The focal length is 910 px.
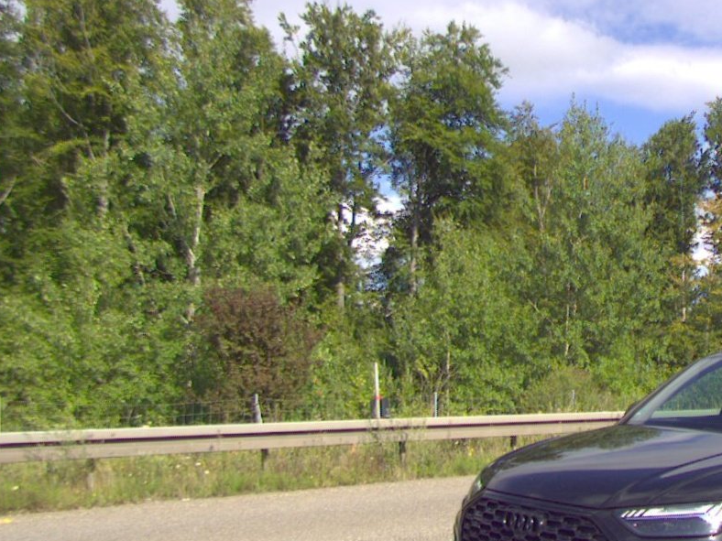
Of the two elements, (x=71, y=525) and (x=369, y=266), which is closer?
(x=71, y=525)

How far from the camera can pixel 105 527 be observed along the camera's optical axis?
8329 millimetres

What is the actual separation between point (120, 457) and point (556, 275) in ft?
68.9

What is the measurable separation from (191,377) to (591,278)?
12.2 metres

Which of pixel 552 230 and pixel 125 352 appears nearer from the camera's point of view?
pixel 125 352

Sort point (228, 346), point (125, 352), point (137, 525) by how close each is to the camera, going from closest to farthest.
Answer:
point (137, 525) < point (228, 346) < point (125, 352)

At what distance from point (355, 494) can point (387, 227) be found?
5850 cm

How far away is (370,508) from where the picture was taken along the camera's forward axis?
9121 mm

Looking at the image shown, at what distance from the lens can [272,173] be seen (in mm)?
23802

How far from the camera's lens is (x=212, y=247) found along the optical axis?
911 inches

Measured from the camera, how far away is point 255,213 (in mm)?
23315

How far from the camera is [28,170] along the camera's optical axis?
2170 inches

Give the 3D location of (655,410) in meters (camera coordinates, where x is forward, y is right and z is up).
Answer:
(5.53, 1.87, -0.85)

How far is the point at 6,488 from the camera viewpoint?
964 cm

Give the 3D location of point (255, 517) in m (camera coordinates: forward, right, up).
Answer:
(8.66, -0.96, -2.23)

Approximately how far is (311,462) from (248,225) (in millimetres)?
12780

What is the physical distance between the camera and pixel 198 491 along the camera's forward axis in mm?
10477

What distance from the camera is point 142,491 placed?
403 inches

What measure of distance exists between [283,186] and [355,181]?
35.2 meters

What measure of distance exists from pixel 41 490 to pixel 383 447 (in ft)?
12.9

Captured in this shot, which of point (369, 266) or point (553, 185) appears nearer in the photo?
point (553, 185)

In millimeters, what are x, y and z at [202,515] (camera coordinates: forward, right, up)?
(8836, -1456, -2238)

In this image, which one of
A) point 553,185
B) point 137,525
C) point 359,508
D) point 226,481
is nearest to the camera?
point 137,525
